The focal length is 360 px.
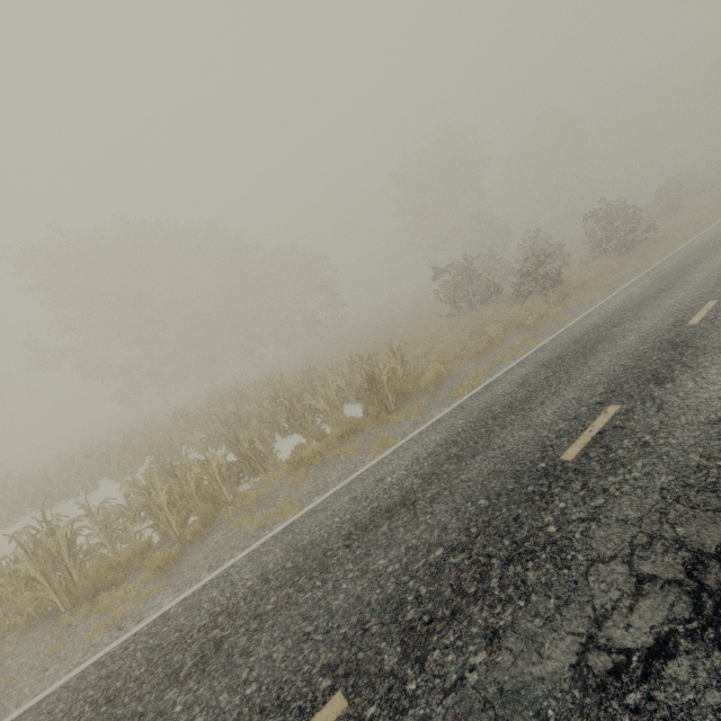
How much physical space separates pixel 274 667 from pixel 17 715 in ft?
12.7

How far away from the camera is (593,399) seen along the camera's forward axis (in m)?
6.67

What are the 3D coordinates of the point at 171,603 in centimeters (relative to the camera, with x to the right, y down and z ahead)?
(-301, 387, 575)

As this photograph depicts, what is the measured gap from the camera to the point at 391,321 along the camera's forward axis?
110 feet

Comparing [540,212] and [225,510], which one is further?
[540,212]

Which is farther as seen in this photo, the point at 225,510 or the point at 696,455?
the point at 225,510

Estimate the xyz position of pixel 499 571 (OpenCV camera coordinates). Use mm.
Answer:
(1514, 2299, 3924)

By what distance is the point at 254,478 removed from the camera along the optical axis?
1057 centimetres

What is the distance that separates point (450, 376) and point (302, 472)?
19.5ft

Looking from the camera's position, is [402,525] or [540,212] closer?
[402,525]

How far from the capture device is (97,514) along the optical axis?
9961 mm

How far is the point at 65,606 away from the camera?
704 centimetres

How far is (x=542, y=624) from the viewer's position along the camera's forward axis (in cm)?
325

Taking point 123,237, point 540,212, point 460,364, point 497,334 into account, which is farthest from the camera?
point 540,212

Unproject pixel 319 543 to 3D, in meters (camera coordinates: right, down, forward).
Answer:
(-0.65, 2.88, 5.68)

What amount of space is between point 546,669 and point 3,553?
20.2 metres

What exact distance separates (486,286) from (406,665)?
66.9 feet

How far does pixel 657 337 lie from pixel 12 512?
24825 mm

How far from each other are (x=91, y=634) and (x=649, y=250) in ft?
90.8

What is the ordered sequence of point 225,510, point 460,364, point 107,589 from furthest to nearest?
1. point 460,364
2. point 225,510
3. point 107,589

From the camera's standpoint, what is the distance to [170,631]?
507 centimetres

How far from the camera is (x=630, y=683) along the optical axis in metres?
2.65
